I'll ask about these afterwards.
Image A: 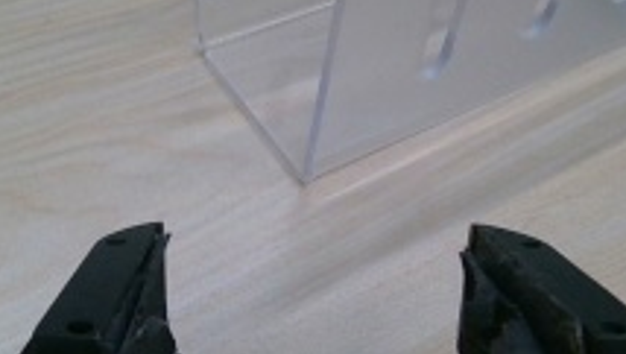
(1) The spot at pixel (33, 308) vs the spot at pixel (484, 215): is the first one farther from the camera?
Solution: No.
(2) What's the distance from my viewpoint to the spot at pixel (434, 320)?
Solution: 17 centimetres.
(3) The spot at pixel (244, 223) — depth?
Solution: 18 centimetres.
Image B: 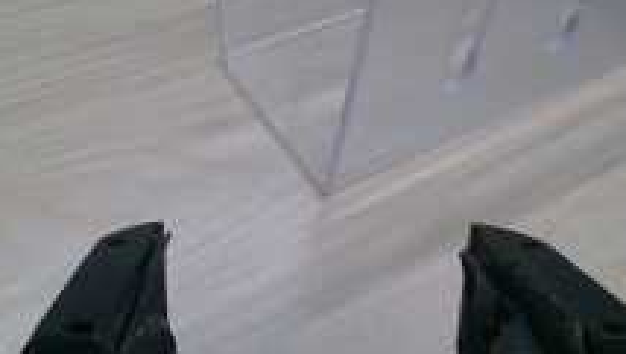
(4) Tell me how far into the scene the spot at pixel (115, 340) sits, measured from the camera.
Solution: 7 centimetres.
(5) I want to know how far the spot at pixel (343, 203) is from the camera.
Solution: 19 centimetres.
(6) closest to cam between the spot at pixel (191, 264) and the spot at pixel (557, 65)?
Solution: The spot at pixel (191, 264).
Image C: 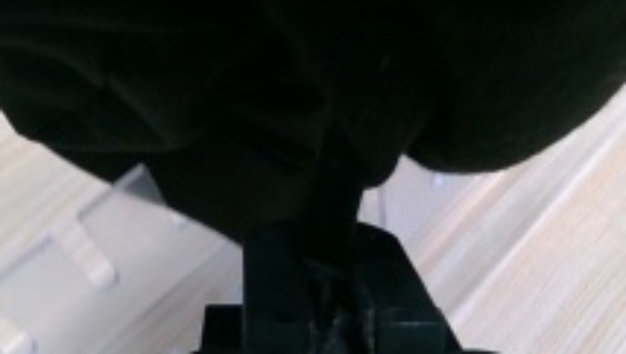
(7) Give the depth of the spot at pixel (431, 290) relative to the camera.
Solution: 26 centimetres.
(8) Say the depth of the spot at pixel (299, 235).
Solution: 10 centimetres.
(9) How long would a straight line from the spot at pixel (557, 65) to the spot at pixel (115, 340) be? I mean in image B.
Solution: 18 centimetres.
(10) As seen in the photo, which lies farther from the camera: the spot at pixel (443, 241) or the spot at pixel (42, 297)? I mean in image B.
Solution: The spot at pixel (443, 241).
